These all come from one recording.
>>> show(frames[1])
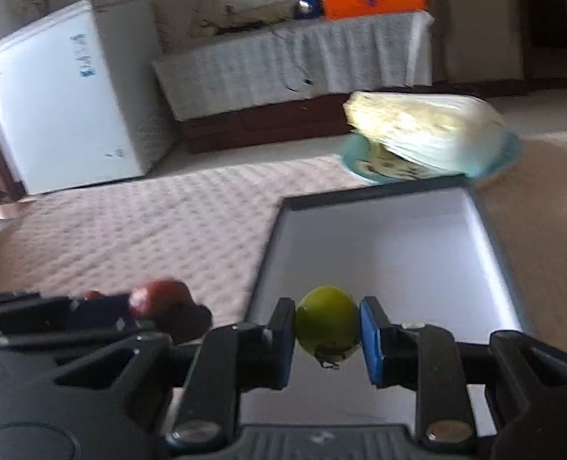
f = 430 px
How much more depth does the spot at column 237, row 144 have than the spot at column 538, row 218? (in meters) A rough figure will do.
1.6m.
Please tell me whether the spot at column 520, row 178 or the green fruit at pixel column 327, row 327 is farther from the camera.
The spot at column 520, row 178.
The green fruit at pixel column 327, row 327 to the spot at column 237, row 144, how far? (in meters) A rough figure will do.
1.9m.
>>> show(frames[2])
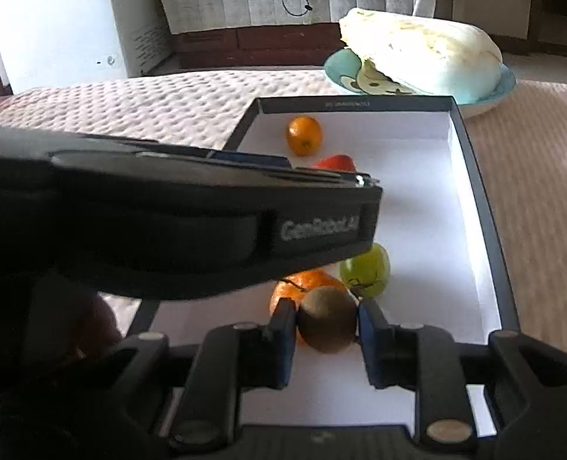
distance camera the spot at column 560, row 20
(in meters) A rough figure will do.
2.2m.
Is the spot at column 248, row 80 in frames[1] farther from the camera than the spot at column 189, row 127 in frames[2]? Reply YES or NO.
YES.
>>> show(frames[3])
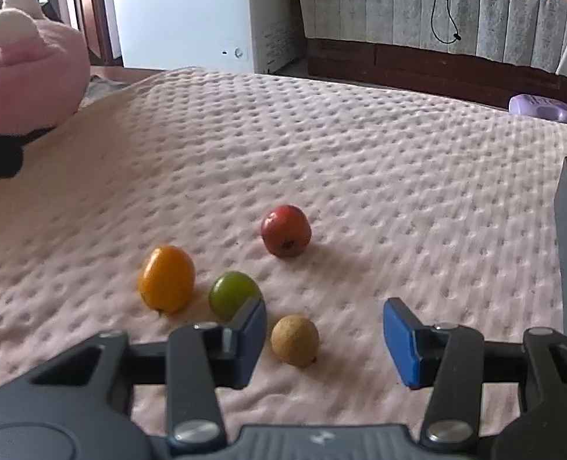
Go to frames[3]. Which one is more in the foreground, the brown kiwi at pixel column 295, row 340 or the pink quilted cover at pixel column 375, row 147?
The brown kiwi.
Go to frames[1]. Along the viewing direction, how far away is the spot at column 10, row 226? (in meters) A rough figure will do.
0.6m.
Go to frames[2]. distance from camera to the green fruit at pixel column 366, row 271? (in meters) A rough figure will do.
0.2m.
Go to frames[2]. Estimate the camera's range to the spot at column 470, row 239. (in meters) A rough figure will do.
0.3m.
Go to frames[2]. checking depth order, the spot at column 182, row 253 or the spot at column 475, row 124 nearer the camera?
The spot at column 182, row 253.
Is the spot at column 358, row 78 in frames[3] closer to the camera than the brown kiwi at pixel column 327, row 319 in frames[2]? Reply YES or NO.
NO.
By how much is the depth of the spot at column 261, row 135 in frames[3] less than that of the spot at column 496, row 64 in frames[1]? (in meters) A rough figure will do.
1.4m.
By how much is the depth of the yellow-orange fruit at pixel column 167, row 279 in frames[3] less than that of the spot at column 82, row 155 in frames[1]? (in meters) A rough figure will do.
1.7m.
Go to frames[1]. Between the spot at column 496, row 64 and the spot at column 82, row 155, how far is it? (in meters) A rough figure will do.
2.1m.
